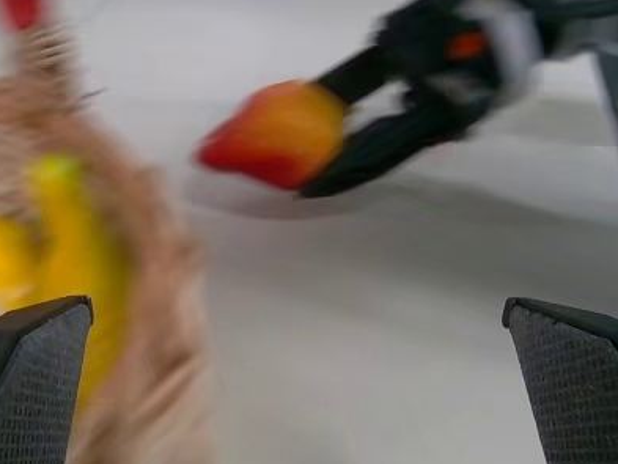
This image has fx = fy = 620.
Looking through the camera, the spot at pixel <282, 151> is about 285 millimeters away.
The spot at pixel <136, 208> lies at a distance from the spot at pixel <47, 305> of about 76 millimeters.
The 3D distance between the spot at pixel <22, 244> and the spot at pixel <80, 134> comes to 47 millimeters.
Checking the spot at pixel <136, 208> against the spot at pixel <47, 305>, the one with less depth is the spot at pixel <47, 305>.
Measured from the camera, the closer of the spot at pixel <63, 357> and the spot at pixel <22, 244> is the spot at pixel <63, 357>.
The spot at pixel <165, 417> lies at a distance from the spot at pixel <282, 151> of about 188 millimeters.
The image puts the spot at pixel <80, 134> at a depth of 186 millimeters.
